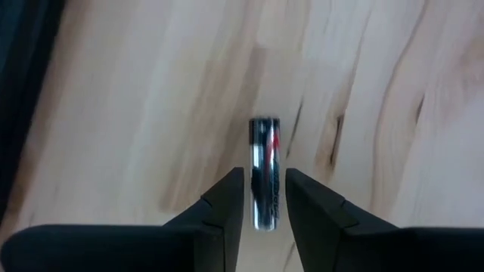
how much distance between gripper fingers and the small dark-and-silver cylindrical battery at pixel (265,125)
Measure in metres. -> 0.025 metres
